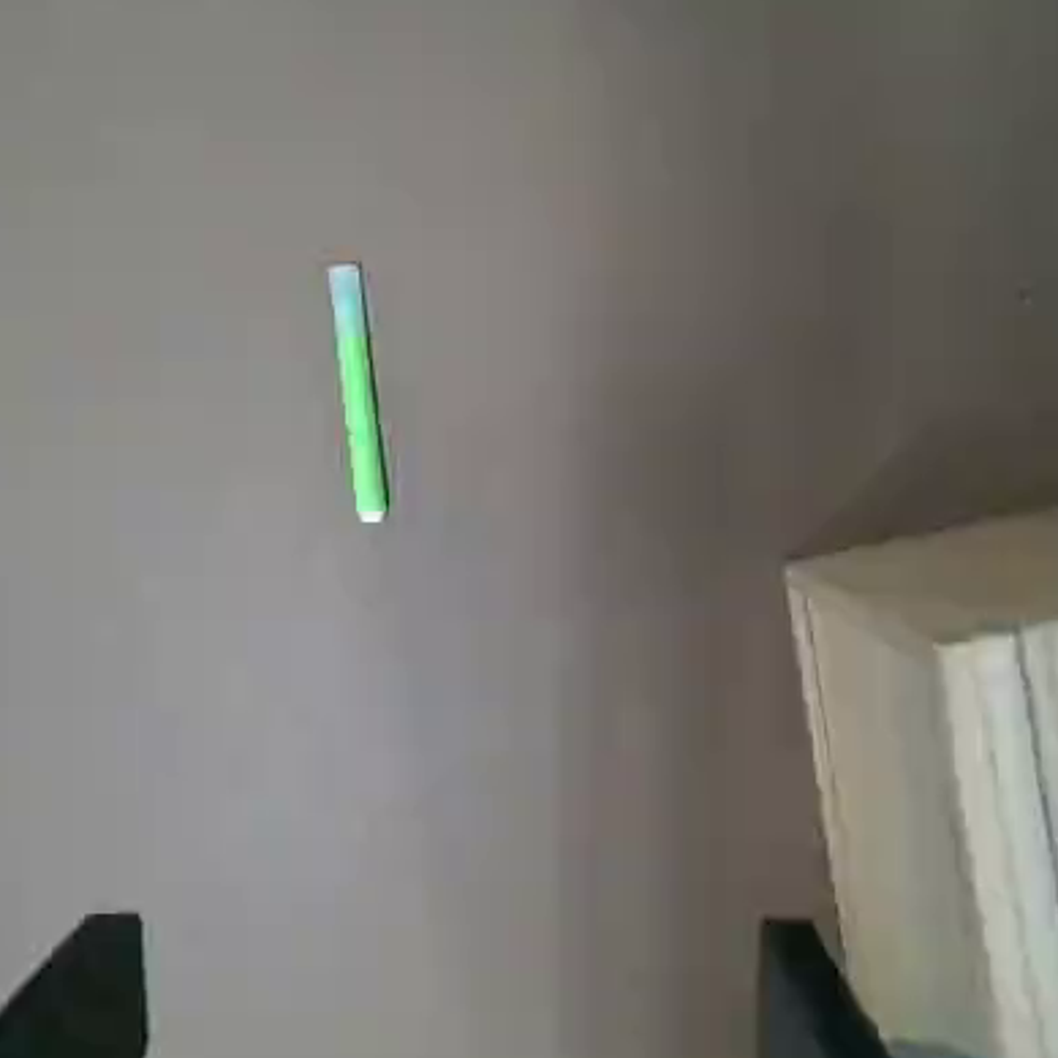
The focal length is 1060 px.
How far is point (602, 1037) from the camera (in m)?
0.611
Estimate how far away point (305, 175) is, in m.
0.538
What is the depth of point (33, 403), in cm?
55.5
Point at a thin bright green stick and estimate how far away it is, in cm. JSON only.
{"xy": [341, 276], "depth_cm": 54.6}
